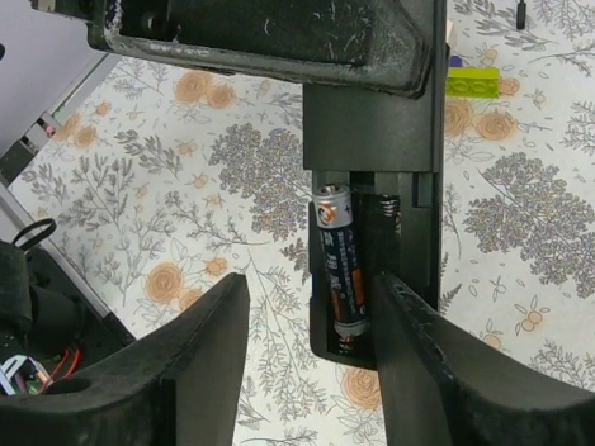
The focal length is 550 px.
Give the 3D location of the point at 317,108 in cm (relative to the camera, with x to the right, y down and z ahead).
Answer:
(0.5, -3.1, 14.7)

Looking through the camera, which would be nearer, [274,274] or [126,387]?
[126,387]

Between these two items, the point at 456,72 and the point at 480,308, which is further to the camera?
the point at 456,72

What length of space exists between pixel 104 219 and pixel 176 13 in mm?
459

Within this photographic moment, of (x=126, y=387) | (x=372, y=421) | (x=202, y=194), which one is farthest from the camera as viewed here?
(x=202, y=194)

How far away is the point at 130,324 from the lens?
52.0cm

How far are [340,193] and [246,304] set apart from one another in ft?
0.12

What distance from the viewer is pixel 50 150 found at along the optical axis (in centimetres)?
64.2

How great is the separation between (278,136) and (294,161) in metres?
0.04

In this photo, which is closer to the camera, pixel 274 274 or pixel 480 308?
pixel 480 308

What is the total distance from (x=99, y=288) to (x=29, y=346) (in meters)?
0.09

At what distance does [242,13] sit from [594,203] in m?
0.37

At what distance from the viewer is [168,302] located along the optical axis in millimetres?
514

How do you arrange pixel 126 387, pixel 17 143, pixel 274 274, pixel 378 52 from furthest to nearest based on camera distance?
pixel 17 143 > pixel 274 274 > pixel 378 52 > pixel 126 387

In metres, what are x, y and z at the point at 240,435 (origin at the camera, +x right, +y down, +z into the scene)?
(-0.046, 0.172, 0.446)

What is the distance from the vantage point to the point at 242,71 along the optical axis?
5.74 inches

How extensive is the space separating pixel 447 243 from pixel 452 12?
0.766 ft

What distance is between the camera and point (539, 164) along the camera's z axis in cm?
43.8

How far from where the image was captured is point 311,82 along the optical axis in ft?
0.48

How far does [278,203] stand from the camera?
51.0cm

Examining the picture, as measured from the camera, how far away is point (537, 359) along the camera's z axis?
0.39 metres

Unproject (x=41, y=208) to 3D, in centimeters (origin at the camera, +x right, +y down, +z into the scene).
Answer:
(-28.4, -1.6, 61.4)

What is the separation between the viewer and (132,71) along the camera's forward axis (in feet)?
2.10
